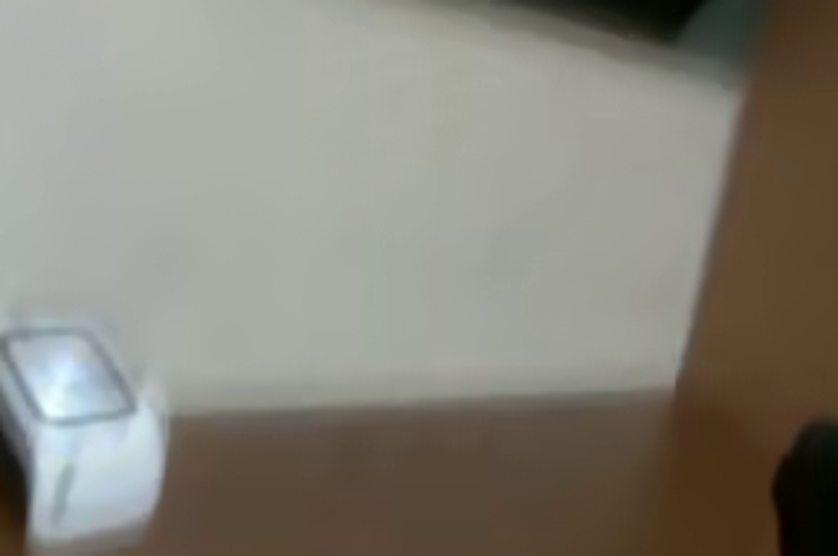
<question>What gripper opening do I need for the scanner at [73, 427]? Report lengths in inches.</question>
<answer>3.6</answer>
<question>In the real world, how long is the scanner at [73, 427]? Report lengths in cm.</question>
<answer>13.3</answer>
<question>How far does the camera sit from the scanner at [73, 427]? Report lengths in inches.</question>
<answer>20.8</answer>
